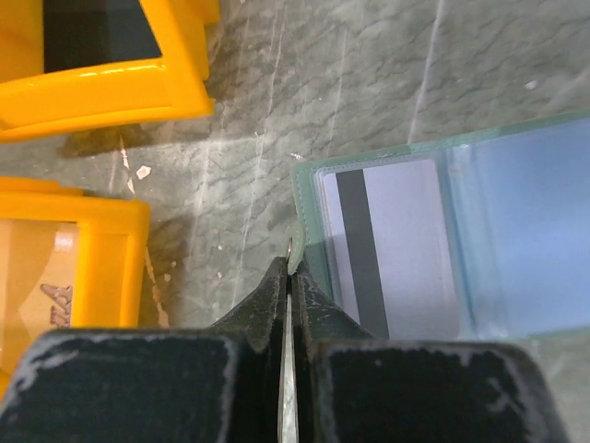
The surface at 504,38 — depth? Roughly is fine. -> Its depth is about 17 cm.
The surface at 145,169 — depth? Roughly is fine. -> 20 cm.
So how far away from us is the surface at 315,83 in this picture? Roughly is fine. -> The depth is 18 cm.
What's the z-distance of the surface at 263,254 from the camera? Roughly is fine. -> Estimated at 19 cm.
Under 30 cm from the camera, the surface at 289,106? -> Yep.
